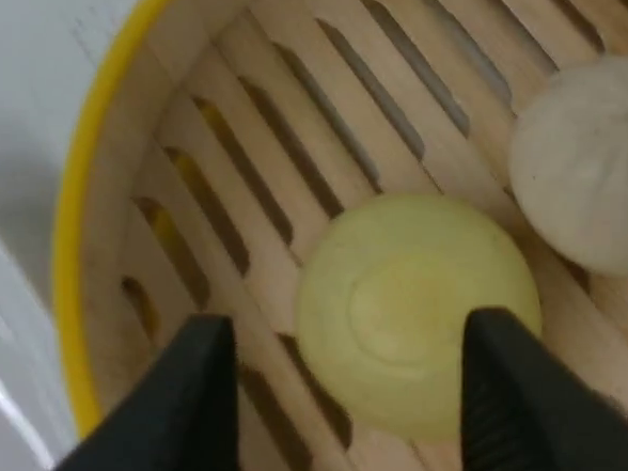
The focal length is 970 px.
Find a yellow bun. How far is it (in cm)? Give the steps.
Pixel: (403, 299)
Edges: (338, 404), (484, 215)
Size in pixels = √((484 − 338)² + (404 − 215)²) = 239 px
Physical size ≈ 5.2 cm
Depth = focal length × physical size ÷ size in pixels = 970 × 5.2 ÷ 239 = 21.1 cm
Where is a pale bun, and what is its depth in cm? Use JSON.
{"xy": [627, 159], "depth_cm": 20.9}
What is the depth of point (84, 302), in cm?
21.9
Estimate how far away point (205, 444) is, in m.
0.084
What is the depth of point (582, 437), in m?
0.078
